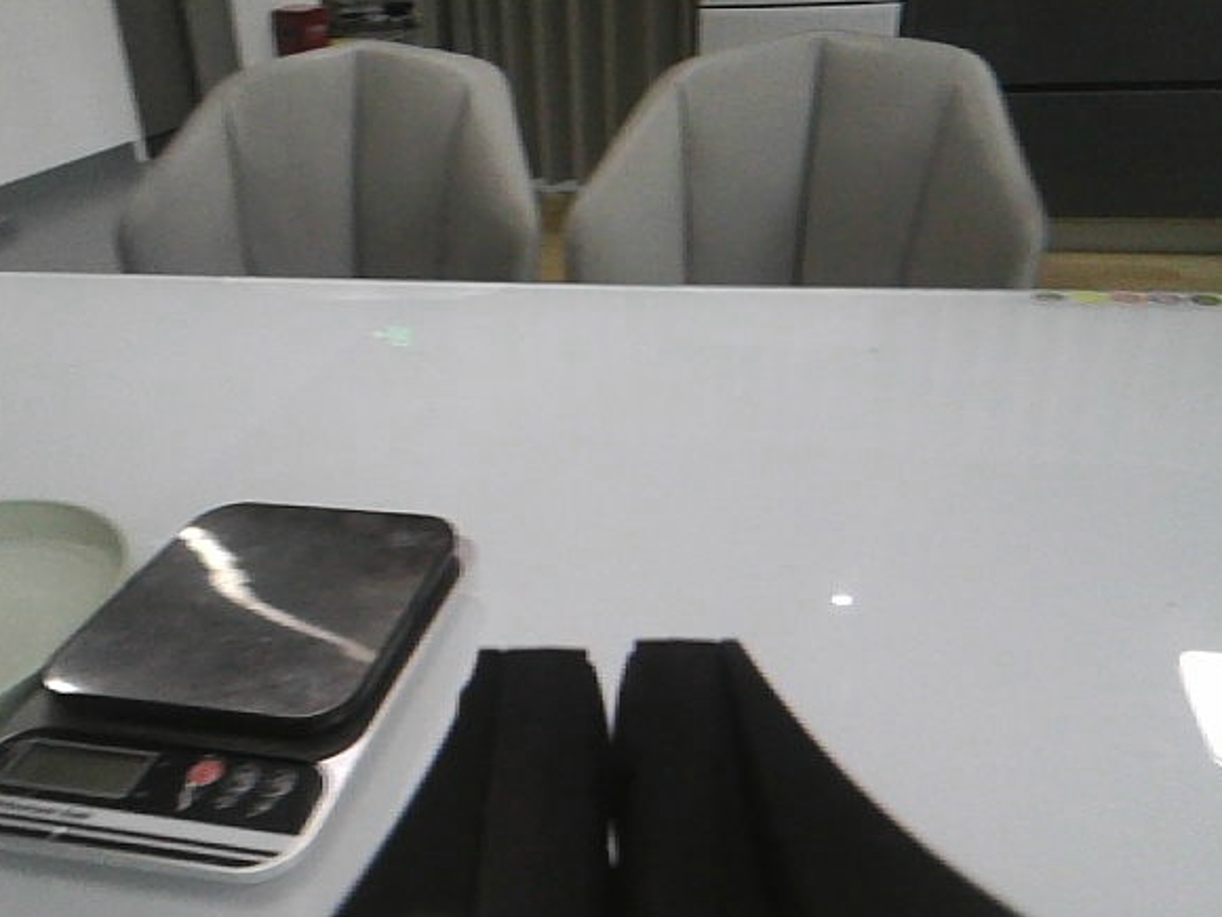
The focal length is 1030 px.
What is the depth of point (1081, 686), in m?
0.438
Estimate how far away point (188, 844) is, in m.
0.356
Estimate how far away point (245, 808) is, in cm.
36.7
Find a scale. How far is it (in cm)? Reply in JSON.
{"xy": [192, 732], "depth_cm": 40.1}
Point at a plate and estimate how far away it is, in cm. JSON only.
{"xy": [41, 559], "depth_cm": 54.6}
